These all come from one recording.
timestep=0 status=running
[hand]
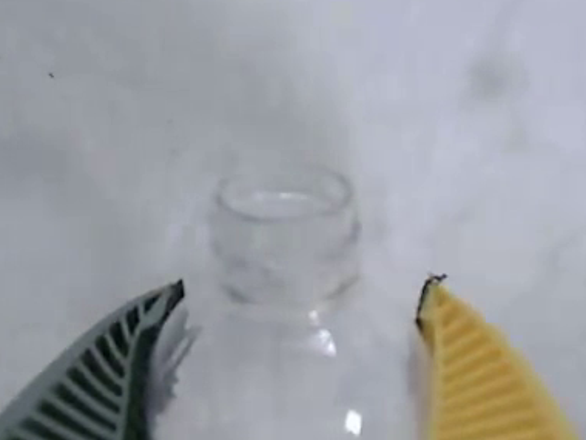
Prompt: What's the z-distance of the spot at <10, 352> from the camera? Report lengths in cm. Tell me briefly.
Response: It's roughly 14.7 centimetres from the lens.

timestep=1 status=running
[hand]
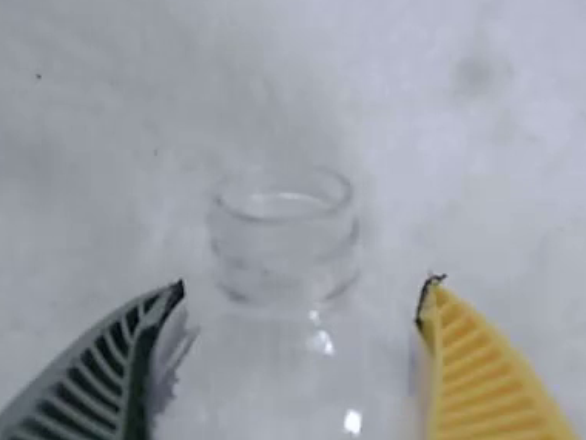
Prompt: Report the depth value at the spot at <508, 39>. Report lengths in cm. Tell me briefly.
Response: 14.9 centimetres.

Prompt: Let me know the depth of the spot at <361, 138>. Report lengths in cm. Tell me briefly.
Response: That's 14.9 centimetres.

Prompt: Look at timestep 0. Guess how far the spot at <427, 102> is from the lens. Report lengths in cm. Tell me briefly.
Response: Depth: 14.9 centimetres.

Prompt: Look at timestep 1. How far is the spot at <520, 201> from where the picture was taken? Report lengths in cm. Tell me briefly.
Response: Maybe 15.5 centimetres.

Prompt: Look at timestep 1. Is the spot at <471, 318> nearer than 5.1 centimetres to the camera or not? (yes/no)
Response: No

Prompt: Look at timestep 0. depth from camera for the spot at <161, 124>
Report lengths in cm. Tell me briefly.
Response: That's 14.4 centimetres.

